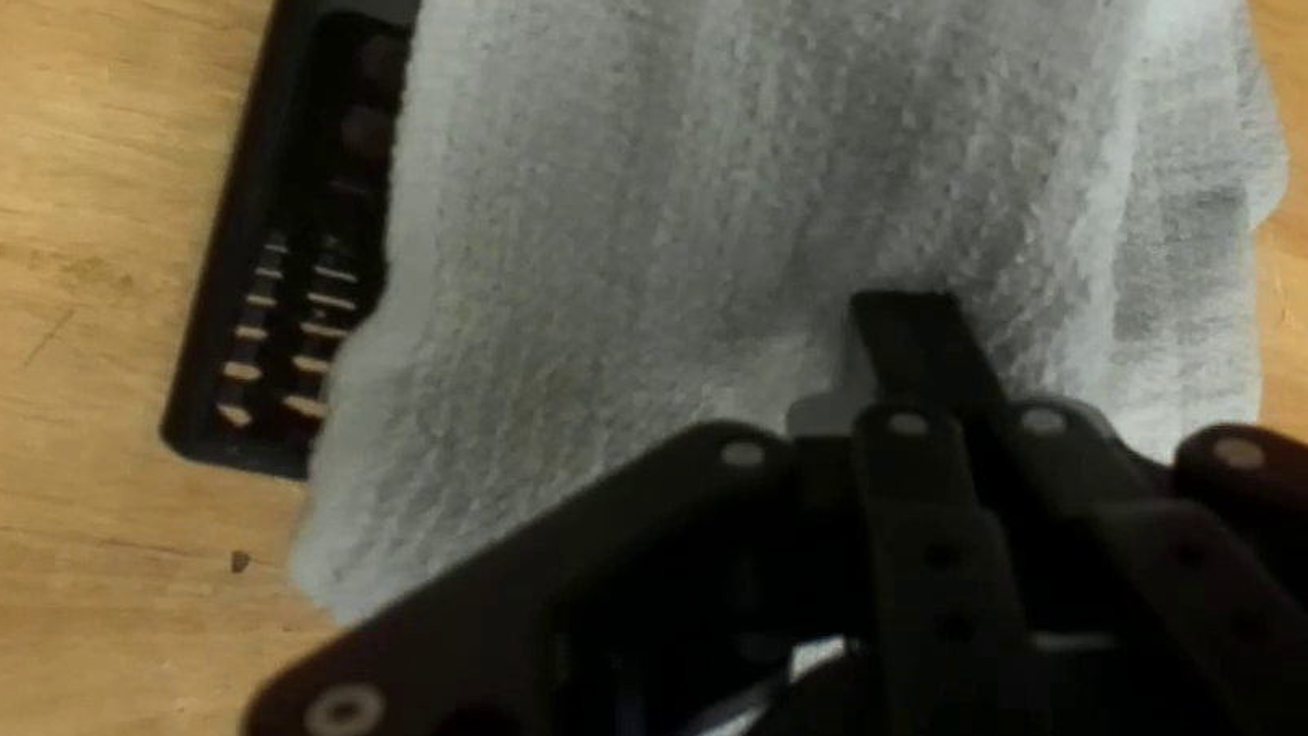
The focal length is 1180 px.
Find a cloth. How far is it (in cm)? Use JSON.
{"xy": [835, 57], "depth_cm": 15.6}
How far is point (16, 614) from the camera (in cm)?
30.3
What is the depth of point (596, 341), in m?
0.168
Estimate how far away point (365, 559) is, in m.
0.167
